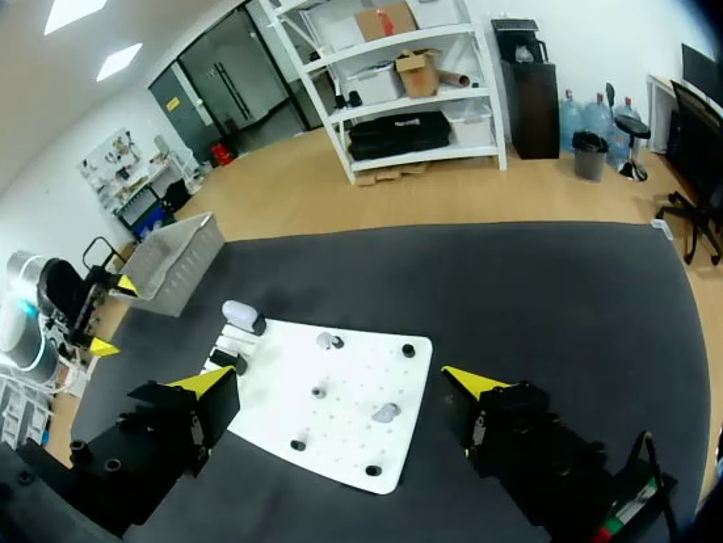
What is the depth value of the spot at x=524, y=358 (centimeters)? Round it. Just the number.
22
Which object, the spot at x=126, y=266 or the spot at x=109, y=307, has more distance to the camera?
spot at x=109, y=307
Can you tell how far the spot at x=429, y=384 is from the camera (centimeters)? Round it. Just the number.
24
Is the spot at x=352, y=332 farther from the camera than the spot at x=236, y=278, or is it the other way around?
spot at x=236, y=278
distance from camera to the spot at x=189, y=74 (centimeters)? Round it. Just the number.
284
